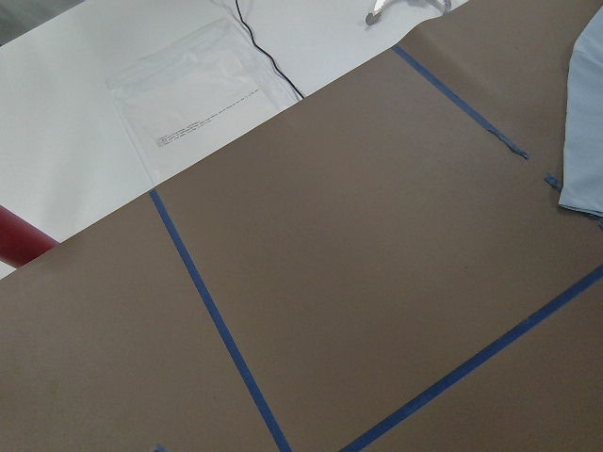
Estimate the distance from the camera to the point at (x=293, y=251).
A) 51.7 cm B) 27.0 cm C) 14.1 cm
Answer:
A) 51.7 cm
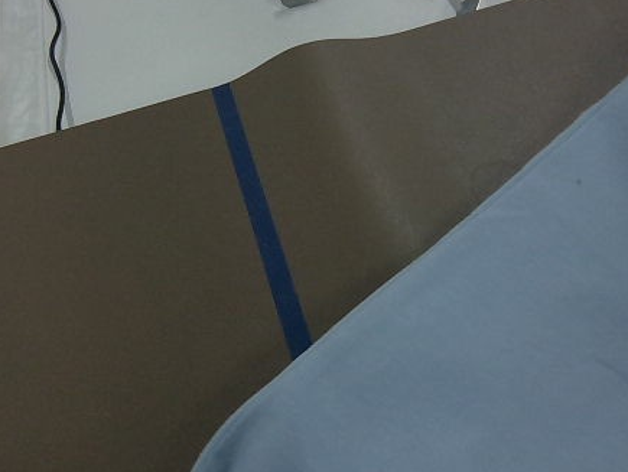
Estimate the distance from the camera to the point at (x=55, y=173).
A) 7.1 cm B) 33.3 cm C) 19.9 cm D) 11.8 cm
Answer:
B) 33.3 cm
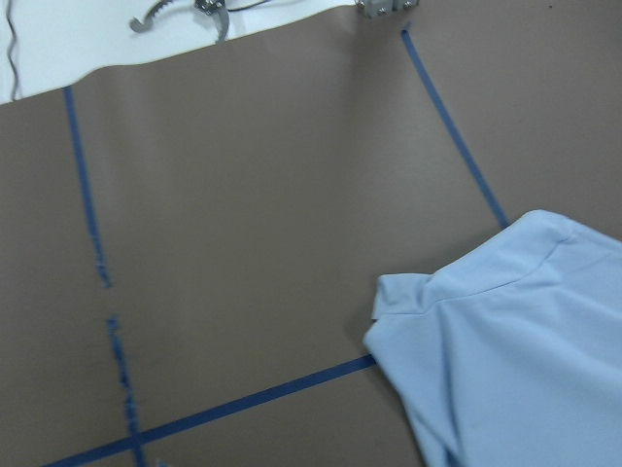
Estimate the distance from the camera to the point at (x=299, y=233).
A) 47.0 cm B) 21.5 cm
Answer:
A) 47.0 cm
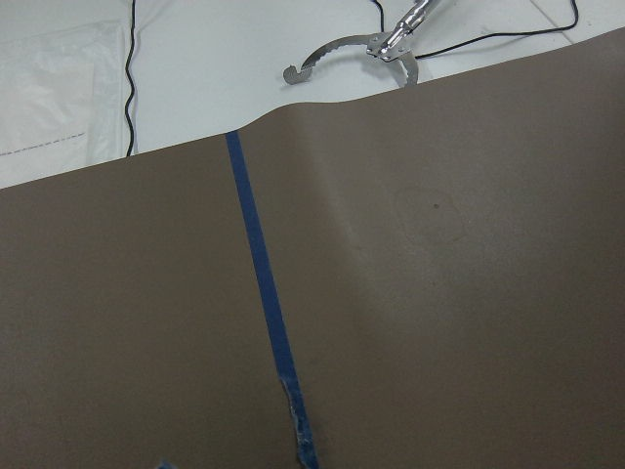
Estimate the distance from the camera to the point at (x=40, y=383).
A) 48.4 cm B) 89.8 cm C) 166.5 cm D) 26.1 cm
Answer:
D) 26.1 cm
